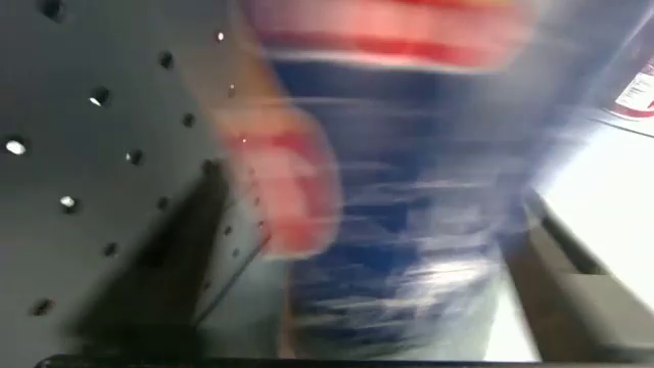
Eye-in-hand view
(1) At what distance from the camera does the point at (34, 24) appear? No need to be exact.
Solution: 8 cm from the camera.
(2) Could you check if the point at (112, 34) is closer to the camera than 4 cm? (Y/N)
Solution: N
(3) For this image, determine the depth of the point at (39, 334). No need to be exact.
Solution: Approximately 11 cm.
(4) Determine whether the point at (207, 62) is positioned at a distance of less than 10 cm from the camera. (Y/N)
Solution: N
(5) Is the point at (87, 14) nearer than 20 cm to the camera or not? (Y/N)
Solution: Y
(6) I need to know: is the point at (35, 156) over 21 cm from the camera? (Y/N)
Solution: N
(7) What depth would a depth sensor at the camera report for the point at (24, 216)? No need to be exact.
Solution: Roughly 9 cm from the viewpoint.
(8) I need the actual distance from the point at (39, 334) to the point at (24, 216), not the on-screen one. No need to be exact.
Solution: Close to 5 cm.
